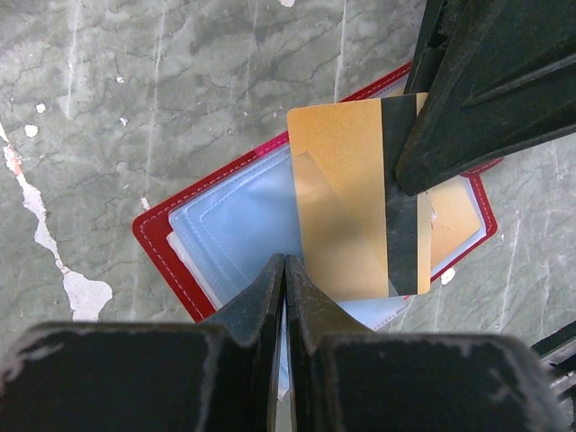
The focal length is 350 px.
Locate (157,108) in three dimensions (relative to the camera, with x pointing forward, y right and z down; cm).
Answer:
(13.6, -5.1, -4.3)

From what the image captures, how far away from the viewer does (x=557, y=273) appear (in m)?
0.224

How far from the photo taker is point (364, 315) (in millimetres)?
152

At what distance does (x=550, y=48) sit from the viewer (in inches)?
3.89

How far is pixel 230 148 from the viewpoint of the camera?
0.147m

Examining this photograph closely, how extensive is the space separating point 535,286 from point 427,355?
0.241 metres

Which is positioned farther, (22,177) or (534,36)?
(22,177)

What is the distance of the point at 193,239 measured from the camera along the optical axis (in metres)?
0.135

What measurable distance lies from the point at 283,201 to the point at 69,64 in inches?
3.65

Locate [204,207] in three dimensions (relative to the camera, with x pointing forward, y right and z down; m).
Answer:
(0.134, -0.031, -0.004)

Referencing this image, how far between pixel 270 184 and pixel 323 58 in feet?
0.205

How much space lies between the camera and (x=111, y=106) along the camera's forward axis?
13.1 cm

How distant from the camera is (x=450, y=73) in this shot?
0.105 metres

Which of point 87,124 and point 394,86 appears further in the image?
point 394,86

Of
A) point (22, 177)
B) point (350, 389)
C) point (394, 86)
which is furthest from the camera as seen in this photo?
point (394, 86)

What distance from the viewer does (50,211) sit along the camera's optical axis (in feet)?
0.424

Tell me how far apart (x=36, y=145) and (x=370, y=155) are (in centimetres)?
12.2

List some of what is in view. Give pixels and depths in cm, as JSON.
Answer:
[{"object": "red card holder", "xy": [166, 261], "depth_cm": 14.0}, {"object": "orange-yellow credit card", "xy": [342, 207], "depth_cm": 14.1}]
